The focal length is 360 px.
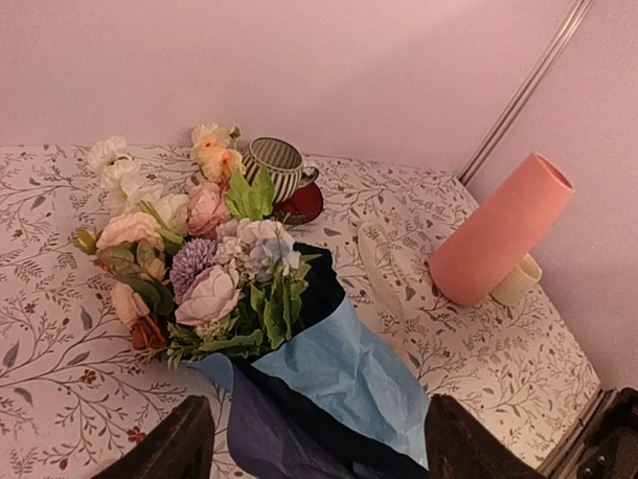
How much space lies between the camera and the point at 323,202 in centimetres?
62.9

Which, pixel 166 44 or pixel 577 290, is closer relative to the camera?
pixel 166 44

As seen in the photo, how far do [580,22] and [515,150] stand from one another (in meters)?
0.413

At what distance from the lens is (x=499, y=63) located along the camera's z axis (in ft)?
2.296

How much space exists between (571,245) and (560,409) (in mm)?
422

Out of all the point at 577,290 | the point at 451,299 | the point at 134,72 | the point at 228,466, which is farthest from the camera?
the point at 577,290

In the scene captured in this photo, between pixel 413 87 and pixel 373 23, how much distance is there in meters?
0.186

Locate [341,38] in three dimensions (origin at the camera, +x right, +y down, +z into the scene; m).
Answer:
(0.038, -0.339, 0.535)

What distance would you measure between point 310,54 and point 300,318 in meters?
0.432

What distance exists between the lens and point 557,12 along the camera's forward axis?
0.618 metres

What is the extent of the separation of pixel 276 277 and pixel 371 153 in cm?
55.6

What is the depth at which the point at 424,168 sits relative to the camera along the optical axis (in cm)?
90.6

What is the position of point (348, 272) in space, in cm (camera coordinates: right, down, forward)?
(4.5, 4.9, 53.2)

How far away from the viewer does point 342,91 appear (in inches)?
24.66

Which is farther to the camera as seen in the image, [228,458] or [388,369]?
[388,369]

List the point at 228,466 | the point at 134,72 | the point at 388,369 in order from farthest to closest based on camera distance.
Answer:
the point at 134,72
the point at 388,369
the point at 228,466

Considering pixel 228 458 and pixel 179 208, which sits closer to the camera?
pixel 228 458

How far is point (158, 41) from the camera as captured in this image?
1.385ft

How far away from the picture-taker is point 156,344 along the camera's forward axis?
30.7cm

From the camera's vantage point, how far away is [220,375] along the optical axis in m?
0.317

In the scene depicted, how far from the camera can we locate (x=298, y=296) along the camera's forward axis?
0.352 m

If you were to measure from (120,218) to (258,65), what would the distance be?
343mm

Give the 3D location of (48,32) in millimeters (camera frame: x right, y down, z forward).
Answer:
(-368, -279, 330)
